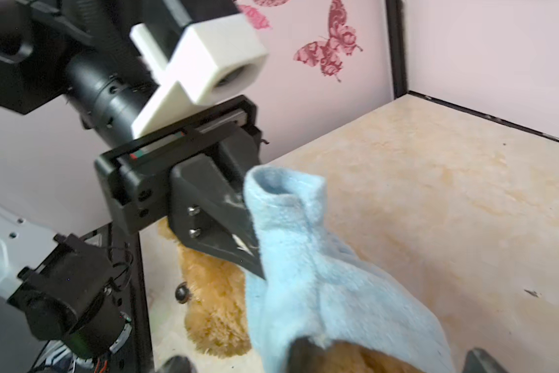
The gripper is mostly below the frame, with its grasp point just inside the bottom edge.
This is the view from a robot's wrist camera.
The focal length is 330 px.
To land the fingertips on the upstanding sleeve at (283,184), translate the gripper 1.8 cm to the left, 1.3 cm up and 8.0 cm forward.
